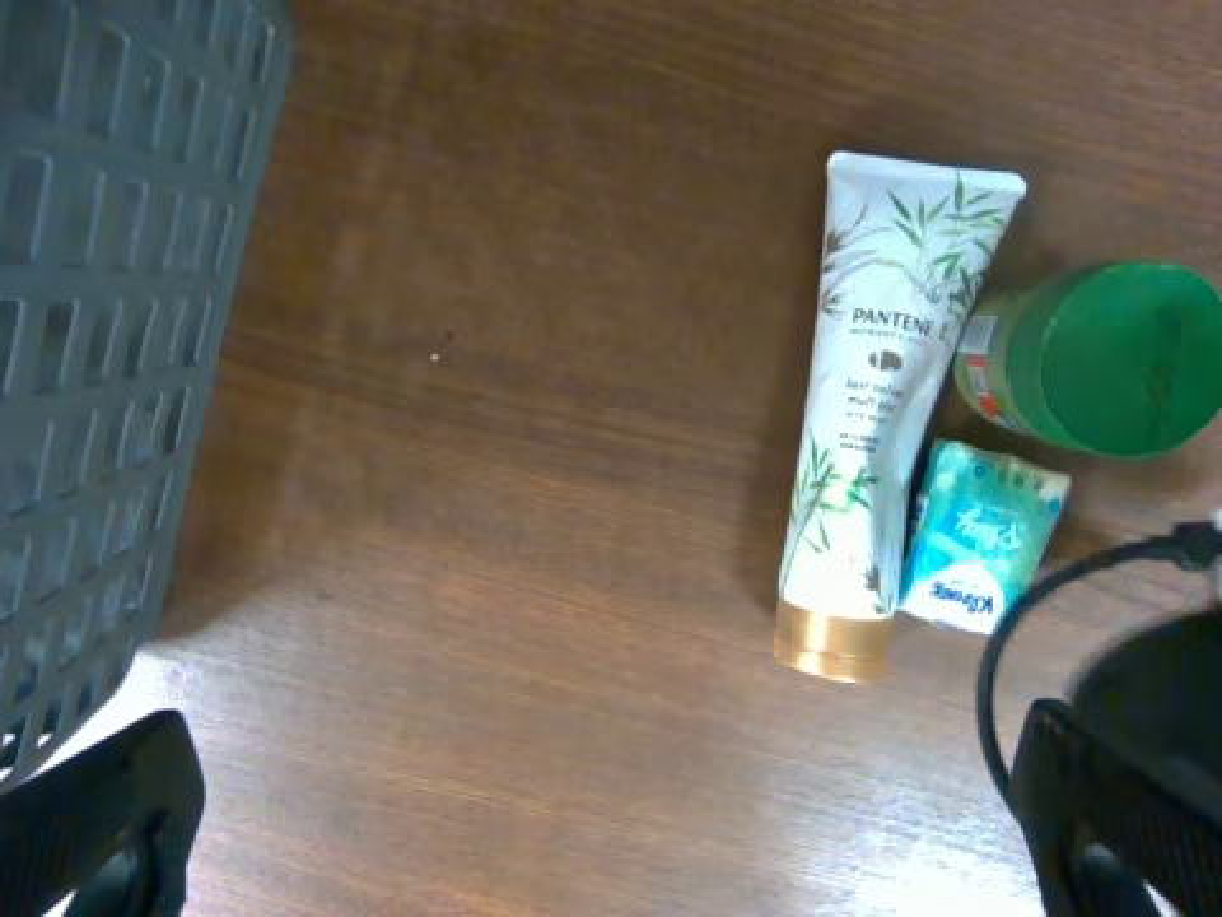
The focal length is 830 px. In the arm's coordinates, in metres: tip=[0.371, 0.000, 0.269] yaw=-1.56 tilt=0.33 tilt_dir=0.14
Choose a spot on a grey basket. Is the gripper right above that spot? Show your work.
Grey basket: pixel (36, 131)
Going straight down, the gripper lands at: (640, 453)
Offset right in the image ≈ -0.142 m
Offset up in the image ≈ 0.097 m
Image right, in the arm's axes = (cos(yaw), sin(yaw)) = (cos(-1.56), sin(-1.56)) = (0.011, -1.000)
Image up, in the arm's axes = (-sin(yaw), cos(yaw)) = (1.000, 0.011)
Move = offset right * image right + offset up * image up = -0.142 * (0.011, -1.000) + 0.097 * (1.000, 0.011) = (0.095, 0.143) m
Target = tip + move = (0.371, 0.000) + (0.095, 0.143) = (0.466, 0.143) m
Length of the move = sqrt(0.095^2 + 0.143^2) = 0.172 m
Lined up (within 0.02 m)? 0.172 >= 0.02, so no
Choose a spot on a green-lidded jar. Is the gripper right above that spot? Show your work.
Green-lidded jar: pixel (1101, 352)
Going straight down, the gripper lands at: (640, 453)
Offset right in the image ≈ 0.155 m
Offset up in the image ≈ 0.046 m
Image right, in the arm's axes = (cos(yaw), sin(yaw)) = (cos(-1.56), sin(-1.56)) = (0.011, -1.000)
Image up, in the arm's axes = (-sin(yaw), cos(yaw)) = (1.000, 0.011)
Move = offset right * image right + offset up * image up = 0.155 * (0.011, -1.000) + 0.046 * (1.000, 0.011) = (0.048, -0.154) m
Target = tip + move = (0.371, 0.000) + (0.048, -0.154) = (0.419, -0.154) m
Length of the move = sqrt(0.048^2 + (-0.154)^2) = 0.161 m
Lined up (within 0.02 m)? 0.161 >= 0.02, so no
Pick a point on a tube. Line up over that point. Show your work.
Tube: pixel (920, 215)
Going straight down, the gripper lands at: (640, 453)
Offset right in the image ≈ 0.110 m
Offset up in the image ≈ 0.100 m
Image right, in the arm's axes = (cos(yaw), sin(yaw)) = (cos(-1.56), sin(-1.56)) = (0.011, -1.000)
Image up, in the arm's axes = (-sin(yaw), cos(yaw)) = (1.000, 0.011)
Move = offset right * image right + offset up * image up = 0.110 * (0.011, -1.000) + 0.100 * (1.000, 0.011) = (0.101, -0.109) m
Target = tip + move = (0.371, 0.000) + (0.101, -0.109) = (0.472, -0.109) m
Length of the move = sqrt(0.101^2 + (-0.109)^2) = 0.149 m
Lined up before the move (within 0.02 m)? 0.149 >= 0.02, so no
